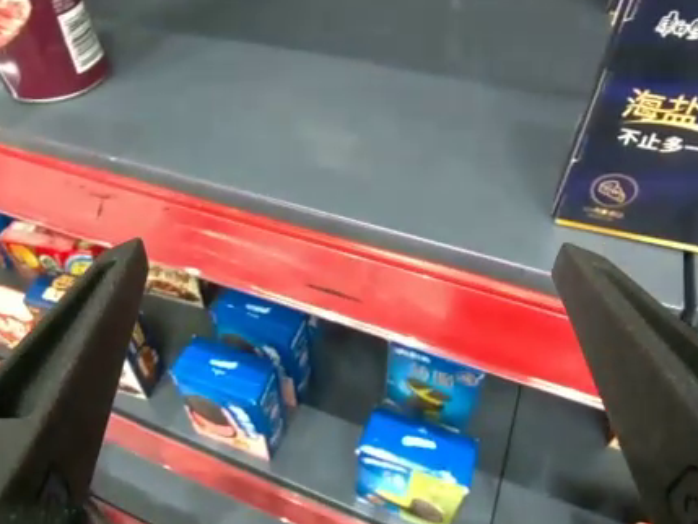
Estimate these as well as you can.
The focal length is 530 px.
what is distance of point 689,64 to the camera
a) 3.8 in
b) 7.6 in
b
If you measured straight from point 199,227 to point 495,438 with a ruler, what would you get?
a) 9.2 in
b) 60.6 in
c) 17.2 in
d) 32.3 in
c
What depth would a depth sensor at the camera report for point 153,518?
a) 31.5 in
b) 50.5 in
a
